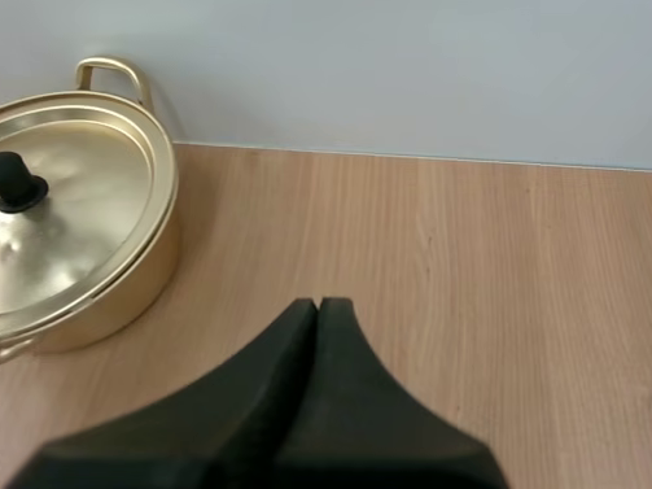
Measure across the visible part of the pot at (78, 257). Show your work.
True size ≈ 16.7 cm
Edges: (69, 91), (69, 350)
Apparent size = 350 − 91 = 259 px
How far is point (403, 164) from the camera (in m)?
0.39
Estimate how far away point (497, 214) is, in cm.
36.3
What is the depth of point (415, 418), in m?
0.06
